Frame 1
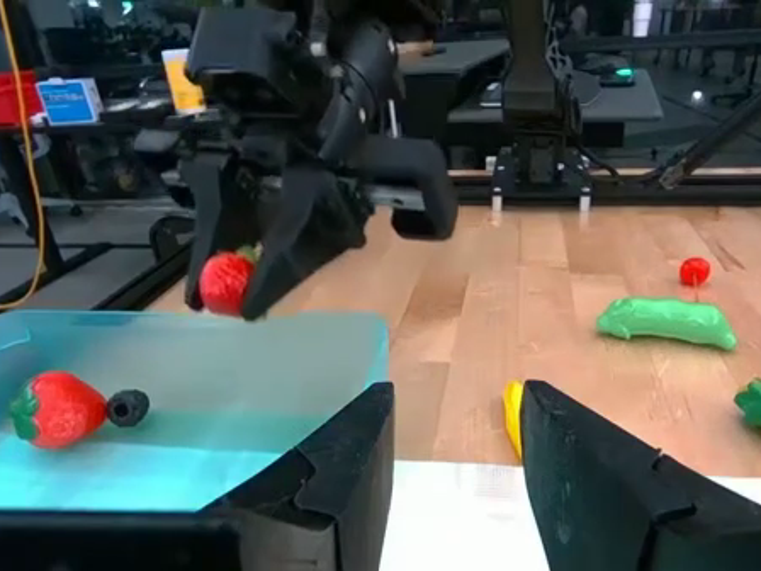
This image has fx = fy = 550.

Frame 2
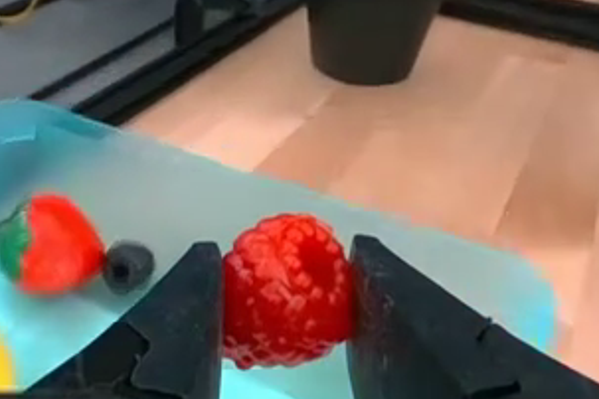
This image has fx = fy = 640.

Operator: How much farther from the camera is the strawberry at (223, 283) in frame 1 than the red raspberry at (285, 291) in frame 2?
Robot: 0.168 metres
